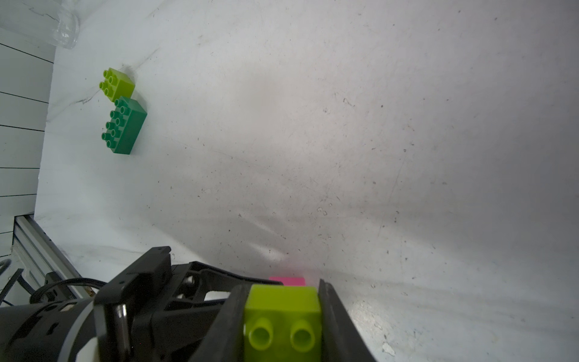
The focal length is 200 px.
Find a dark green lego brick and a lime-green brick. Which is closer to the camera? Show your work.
Dark green lego brick: at (127, 116), depth ≈ 25.7 cm
Lime-green brick: at (282, 332), depth ≈ 7.4 cm
Comparison: 7.4 < 25.7
Closer: lime-green brick
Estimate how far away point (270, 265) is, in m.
0.191
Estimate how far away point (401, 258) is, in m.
0.146
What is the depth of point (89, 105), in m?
0.328
